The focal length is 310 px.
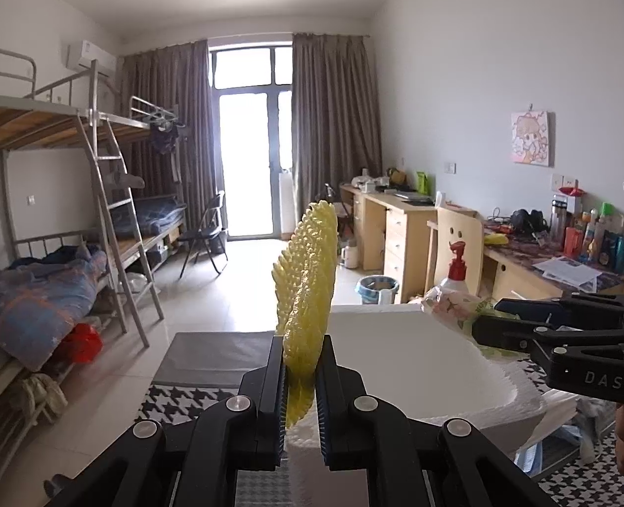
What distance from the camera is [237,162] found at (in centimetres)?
372.5

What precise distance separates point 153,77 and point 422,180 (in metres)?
3.44

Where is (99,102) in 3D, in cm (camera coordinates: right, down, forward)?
(-253.8, -187.8, 269.0)

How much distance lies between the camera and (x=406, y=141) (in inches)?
115.28

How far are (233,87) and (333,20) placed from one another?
163.0 centimetres

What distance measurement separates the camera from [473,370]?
22.9cm

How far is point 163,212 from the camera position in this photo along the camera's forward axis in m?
3.01

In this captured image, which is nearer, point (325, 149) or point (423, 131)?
point (423, 131)

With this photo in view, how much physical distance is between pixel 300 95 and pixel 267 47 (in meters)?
0.90

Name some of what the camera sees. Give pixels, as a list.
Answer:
- yellow foam net sleeve (305, 298)

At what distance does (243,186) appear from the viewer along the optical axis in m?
3.82

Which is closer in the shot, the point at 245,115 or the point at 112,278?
the point at 112,278

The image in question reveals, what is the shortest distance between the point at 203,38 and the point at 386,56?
90.76 inches

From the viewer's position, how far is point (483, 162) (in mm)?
1763

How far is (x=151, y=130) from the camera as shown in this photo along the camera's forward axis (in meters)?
2.38

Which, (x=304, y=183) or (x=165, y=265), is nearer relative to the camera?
(x=165, y=265)

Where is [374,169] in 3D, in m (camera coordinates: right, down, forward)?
(0.800, -1.074, 3.767)

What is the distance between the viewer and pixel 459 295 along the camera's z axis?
17.8cm
